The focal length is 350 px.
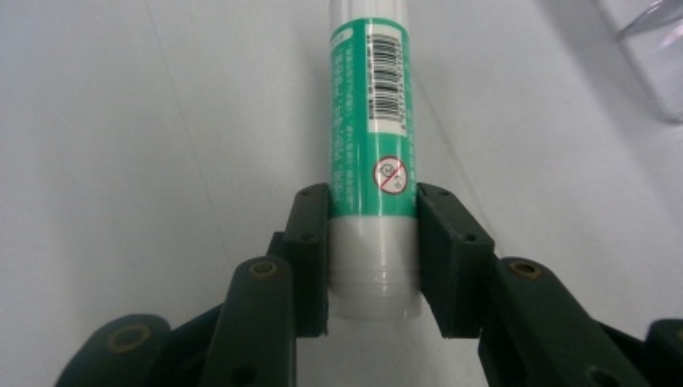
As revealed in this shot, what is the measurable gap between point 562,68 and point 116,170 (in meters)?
0.180

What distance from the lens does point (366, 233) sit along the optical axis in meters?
0.077

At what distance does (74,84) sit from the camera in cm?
13.6

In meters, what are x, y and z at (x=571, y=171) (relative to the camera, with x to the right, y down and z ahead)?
(0.088, -0.008, 0.134)

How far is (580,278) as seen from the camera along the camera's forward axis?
4.94 inches

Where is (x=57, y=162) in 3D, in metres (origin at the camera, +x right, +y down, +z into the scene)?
(-0.106, -0.012, 0.130)

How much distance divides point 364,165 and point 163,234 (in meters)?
0.086

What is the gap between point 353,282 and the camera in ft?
0.253

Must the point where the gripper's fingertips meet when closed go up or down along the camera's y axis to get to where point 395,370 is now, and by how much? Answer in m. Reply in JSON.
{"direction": "down", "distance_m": 0.053}

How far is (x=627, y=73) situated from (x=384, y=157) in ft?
0.431

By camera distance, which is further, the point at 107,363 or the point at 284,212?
the point at 284,212

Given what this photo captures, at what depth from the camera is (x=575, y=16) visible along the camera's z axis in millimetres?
148

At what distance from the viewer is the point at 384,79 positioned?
0.273 feet

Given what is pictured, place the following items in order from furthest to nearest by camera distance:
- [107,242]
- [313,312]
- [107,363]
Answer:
[107,242]
[313,312]
[107,363]

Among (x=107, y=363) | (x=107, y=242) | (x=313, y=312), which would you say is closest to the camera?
(x=107, y=363)

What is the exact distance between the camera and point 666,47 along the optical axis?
143mm

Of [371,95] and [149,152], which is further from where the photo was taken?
[149,152]

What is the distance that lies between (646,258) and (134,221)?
0.615ft

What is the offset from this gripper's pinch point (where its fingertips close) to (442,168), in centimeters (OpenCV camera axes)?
(3.0, -1.6, 2.1)

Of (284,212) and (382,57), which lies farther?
(284,212)

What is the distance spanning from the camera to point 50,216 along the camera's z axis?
0.411ft

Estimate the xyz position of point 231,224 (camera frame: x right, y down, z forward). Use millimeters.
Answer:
(-40, 12, 127)

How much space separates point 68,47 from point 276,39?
8.3 centimetres

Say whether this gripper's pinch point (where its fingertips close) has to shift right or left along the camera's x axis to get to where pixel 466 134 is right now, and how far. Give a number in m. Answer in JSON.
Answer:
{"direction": "right", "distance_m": 0.040}

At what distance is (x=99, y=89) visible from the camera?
0.136 metres

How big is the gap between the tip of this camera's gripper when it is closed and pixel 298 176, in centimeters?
3.4

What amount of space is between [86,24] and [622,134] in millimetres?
220
